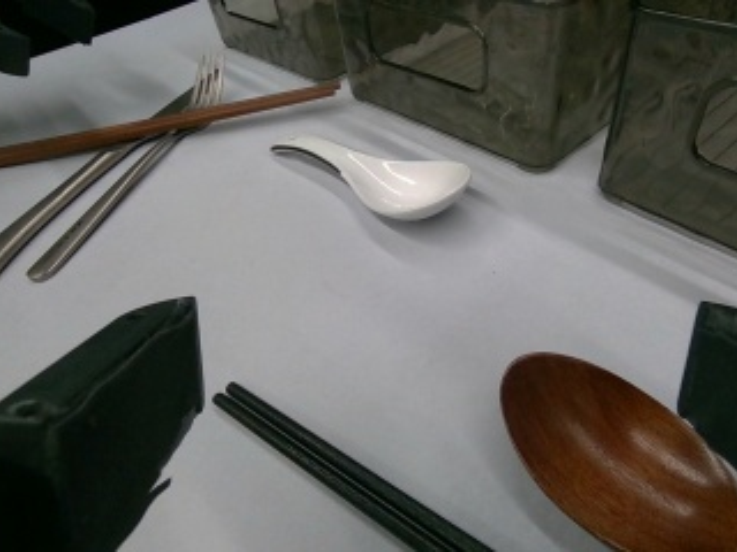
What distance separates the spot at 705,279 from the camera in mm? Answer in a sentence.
It's roughly 174 mm from the lens.

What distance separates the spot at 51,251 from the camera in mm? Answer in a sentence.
It's roughly 252 mm from the lens.

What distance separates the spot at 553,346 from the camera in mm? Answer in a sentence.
It's roughly 166 mm from the lens.

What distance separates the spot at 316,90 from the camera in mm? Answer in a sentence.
It's roughly 312 mm from the lens.

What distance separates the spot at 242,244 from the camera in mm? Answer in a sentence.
It's roughly 233 mm from the lens.

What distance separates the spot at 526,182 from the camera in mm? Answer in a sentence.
It's roughly 229 mm from the lens.

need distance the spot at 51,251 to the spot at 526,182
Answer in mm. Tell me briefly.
Close to 233 mm.

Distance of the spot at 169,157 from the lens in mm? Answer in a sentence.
I'd estimate 306 mm.

